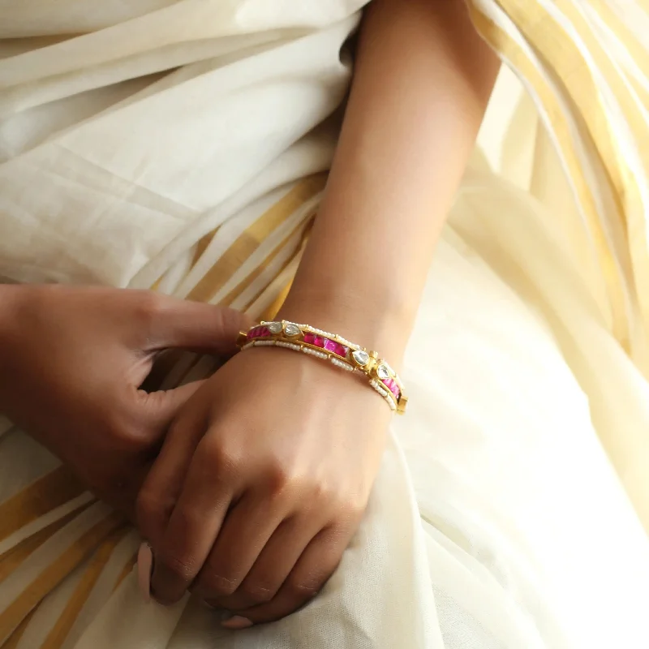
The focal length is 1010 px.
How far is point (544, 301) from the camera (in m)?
0.516
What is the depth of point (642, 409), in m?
0.473
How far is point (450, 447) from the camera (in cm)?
42.4
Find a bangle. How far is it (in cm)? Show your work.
Location: (329, 353)
Endpoints: (256, 325), (402, 385)
Size in pixels = √((402 − 256)² + (385 − 325)²) = 158 px
Actual size ≈ 6.1 cm
Distance from the camera = focal length × actual size / size in pixels = 1010 × 6.1 / 158 = 39.0 cm
